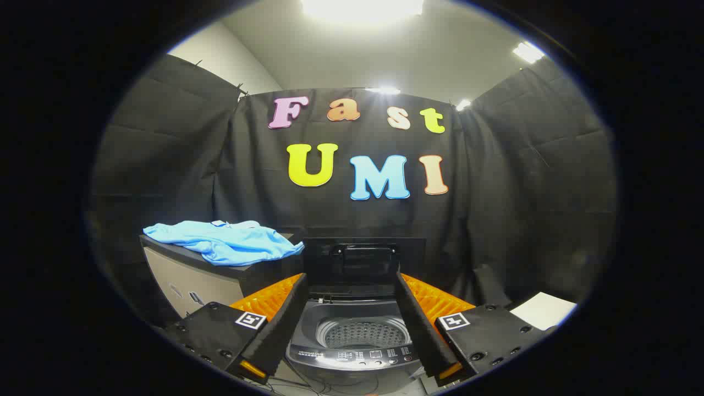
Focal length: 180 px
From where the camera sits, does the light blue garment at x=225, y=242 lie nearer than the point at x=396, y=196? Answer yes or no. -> yes
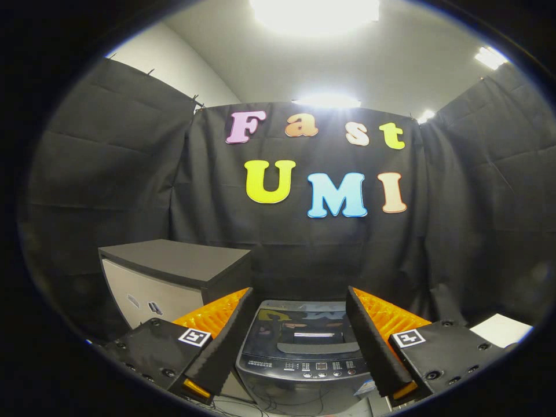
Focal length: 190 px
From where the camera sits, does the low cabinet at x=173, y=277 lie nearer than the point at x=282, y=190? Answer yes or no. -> yes
